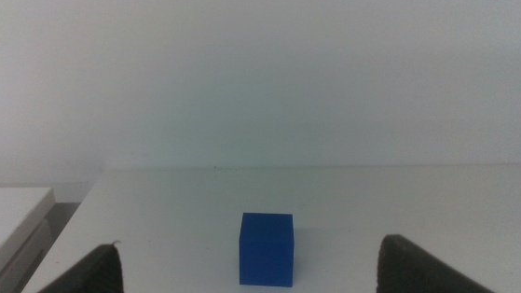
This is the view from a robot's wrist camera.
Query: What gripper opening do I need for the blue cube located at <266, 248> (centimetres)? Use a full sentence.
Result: To grasp the blue cube located at <266, 248>, the gripper must open about 5.0 centimetres.
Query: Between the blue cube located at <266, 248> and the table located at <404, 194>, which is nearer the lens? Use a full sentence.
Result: Of the table located at <404, 194> and the blue cube located at <266, 248>, the one in front from the camera's view is the blue cube.
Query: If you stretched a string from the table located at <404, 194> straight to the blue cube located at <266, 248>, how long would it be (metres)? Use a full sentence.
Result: From the table located at <404, 194> to the blue cube located at <266, 248> it is 0.269 metres.
